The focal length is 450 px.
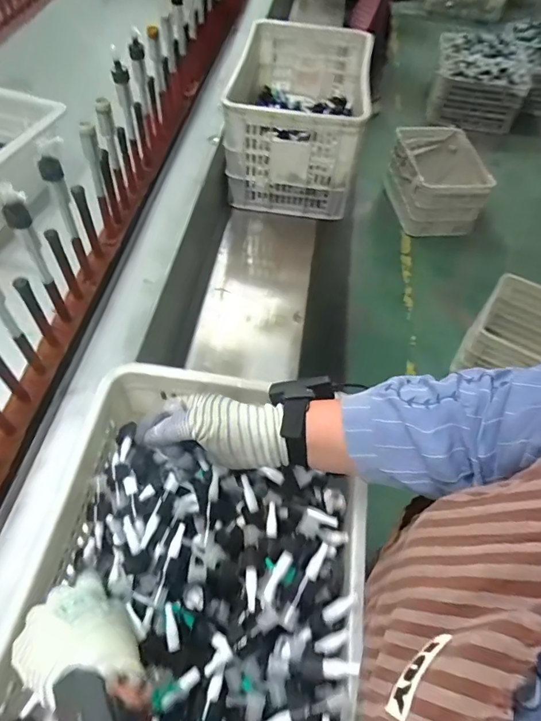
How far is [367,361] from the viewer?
1.857 metres

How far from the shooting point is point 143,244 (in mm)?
869

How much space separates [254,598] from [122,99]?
833 mm

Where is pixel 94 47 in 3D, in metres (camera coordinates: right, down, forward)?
(-0.609, -1.084, 1.548)

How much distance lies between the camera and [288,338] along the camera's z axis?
1012mm

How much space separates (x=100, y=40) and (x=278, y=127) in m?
0.964

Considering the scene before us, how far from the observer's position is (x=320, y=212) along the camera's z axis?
4.001 feet

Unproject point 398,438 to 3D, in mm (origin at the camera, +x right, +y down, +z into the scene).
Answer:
(119, 72, 414)

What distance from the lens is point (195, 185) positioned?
1006 millimetres

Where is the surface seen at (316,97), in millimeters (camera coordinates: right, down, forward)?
(142, -820, 1396)

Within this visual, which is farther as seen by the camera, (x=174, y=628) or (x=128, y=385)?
(x=128, y=385)

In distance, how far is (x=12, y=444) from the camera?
613 mm

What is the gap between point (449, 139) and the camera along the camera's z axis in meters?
2.235

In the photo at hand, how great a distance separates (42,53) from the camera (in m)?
1.463

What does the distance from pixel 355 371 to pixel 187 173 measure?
110.0cm

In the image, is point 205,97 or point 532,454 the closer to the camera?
point 532,454

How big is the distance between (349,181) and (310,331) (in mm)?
702

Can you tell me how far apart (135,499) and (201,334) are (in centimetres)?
47.0

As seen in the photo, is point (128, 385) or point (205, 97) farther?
point (205, 97)

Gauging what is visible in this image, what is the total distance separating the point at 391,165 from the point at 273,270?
1347mm

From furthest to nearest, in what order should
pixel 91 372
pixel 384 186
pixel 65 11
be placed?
pixel 384 186 → pixel 65 11 → pixel 91 372

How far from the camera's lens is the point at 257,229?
46.24 inches

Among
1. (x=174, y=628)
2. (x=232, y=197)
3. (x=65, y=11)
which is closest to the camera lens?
(x=174, y=628)
